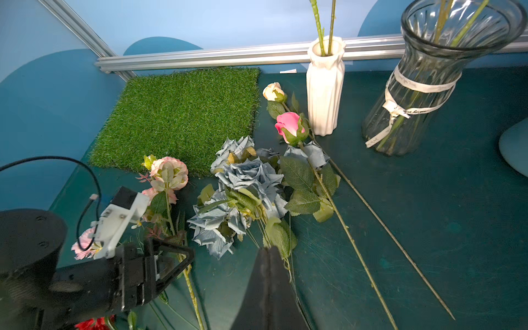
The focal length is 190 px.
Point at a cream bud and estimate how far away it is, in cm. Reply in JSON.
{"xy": [274, 91], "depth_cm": 43.7}
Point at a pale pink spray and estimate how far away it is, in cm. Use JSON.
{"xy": [168, 173], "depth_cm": 38.0}
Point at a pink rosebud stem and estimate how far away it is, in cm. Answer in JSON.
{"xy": [288, 124], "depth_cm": 33.0}
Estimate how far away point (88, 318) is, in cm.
20.0
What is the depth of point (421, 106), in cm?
24.2
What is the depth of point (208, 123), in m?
0.488
